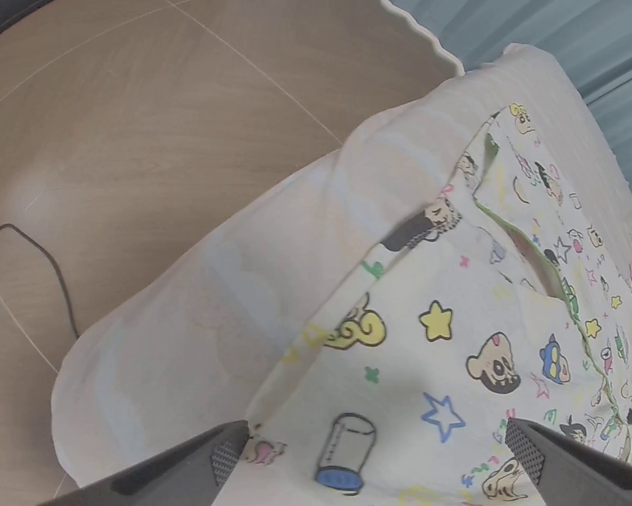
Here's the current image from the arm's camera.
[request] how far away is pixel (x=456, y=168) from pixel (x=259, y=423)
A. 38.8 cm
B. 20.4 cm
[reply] B
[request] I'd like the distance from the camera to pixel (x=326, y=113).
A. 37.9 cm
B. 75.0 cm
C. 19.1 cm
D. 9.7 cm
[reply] B
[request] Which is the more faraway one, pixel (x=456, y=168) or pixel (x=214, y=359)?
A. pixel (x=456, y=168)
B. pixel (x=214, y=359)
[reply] A
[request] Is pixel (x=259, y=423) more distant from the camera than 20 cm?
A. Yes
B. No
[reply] B
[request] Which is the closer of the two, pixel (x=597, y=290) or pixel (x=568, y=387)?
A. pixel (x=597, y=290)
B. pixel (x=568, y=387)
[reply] B
